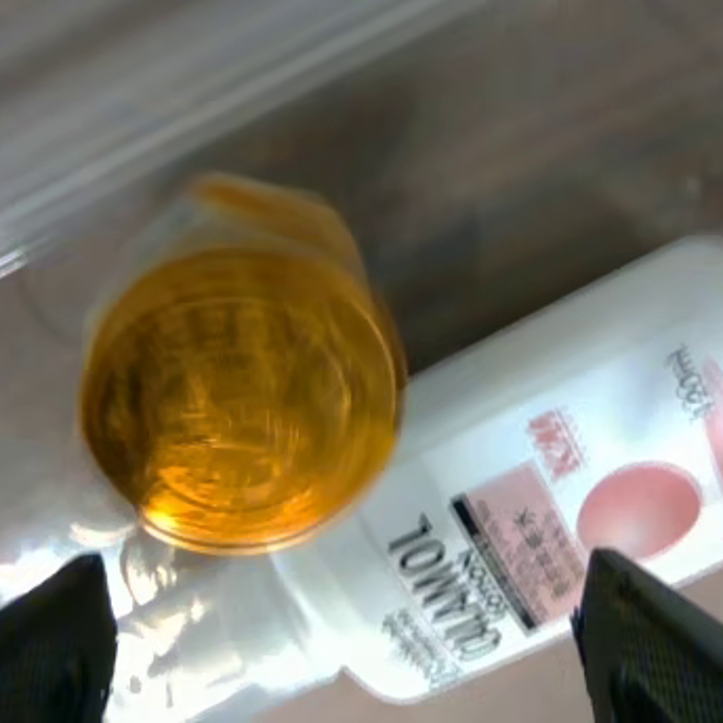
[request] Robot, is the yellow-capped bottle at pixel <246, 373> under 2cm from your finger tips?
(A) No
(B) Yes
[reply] A
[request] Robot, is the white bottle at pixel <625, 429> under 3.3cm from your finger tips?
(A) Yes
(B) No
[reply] B
